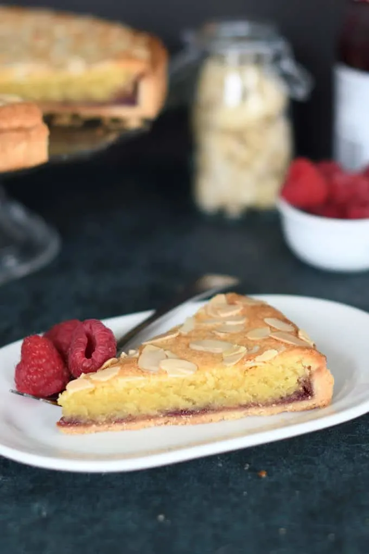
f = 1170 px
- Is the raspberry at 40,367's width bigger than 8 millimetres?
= yep
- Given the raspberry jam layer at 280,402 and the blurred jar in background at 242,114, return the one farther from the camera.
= blurred jar in background
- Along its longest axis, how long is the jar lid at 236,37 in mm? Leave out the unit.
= 54
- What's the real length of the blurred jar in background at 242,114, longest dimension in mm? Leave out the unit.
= 110
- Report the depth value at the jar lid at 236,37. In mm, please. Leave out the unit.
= 671
